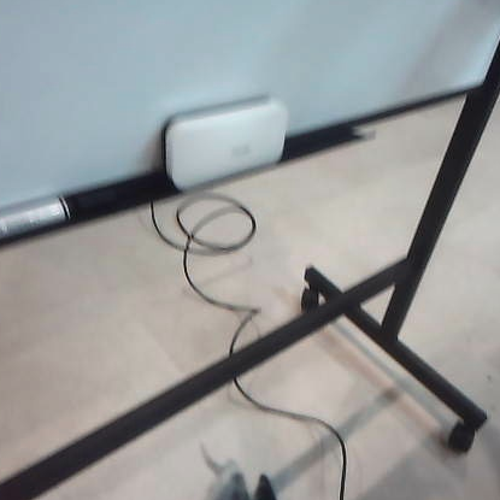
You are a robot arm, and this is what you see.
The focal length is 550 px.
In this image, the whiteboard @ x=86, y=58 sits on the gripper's left.
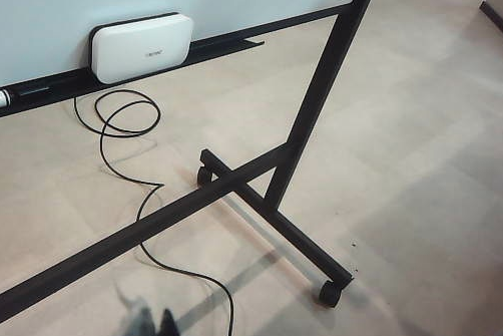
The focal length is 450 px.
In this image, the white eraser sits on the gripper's left.
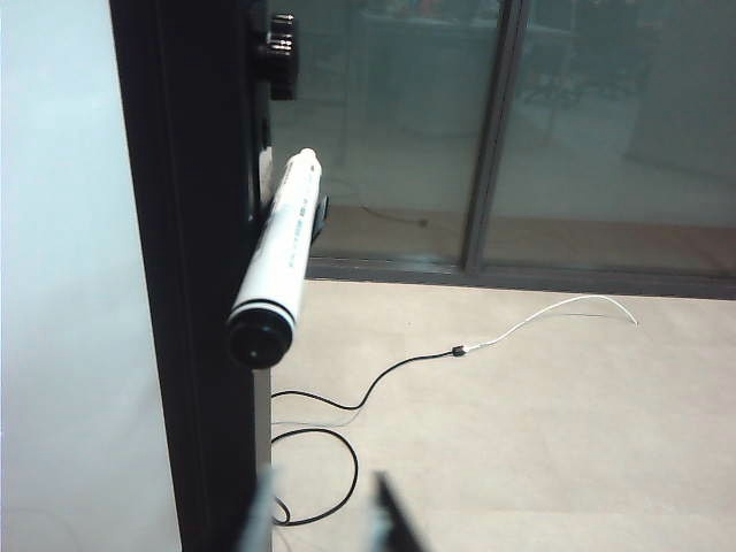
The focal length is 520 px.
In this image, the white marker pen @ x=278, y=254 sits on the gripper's left.
